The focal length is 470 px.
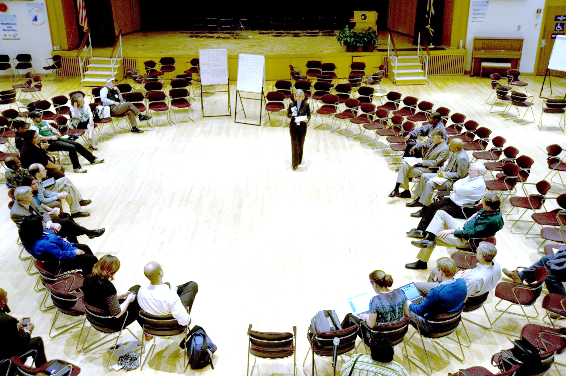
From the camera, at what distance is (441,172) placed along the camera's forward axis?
22.5ft

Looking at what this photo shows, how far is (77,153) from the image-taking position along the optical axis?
904cm

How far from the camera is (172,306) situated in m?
4.32

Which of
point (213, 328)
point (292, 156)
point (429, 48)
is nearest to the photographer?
point (213, 328)

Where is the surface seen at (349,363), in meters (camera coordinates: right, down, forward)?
(0.54, 1.43, 3.79)

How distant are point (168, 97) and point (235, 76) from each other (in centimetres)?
301

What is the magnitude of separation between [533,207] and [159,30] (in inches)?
744

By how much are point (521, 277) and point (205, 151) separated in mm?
6431

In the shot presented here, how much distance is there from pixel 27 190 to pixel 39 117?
130 inches

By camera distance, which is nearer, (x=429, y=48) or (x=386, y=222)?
(x=386, y=222)

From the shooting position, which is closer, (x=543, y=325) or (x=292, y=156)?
(x=543, y=325)

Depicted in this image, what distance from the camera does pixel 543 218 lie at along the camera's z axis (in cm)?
629

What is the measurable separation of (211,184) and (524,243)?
16.6 ft

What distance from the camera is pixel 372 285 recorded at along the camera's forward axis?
4281mm

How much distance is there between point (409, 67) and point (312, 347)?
42.2ft

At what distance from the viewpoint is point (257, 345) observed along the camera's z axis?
420 cm

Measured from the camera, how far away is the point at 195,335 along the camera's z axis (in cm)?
459

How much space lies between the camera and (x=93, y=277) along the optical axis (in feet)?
14.2

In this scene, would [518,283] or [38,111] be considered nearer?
[518,283]

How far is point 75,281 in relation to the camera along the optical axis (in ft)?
17.1

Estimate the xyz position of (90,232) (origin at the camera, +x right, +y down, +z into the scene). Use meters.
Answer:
(-2.62, 0.60, 6.36)

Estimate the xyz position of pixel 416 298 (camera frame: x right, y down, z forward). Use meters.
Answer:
(1.39, 1.15, 4.86)

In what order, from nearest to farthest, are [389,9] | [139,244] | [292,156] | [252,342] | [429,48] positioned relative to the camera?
[252,342]
[139,244]
[292,156]
[429,48]
[389,9]
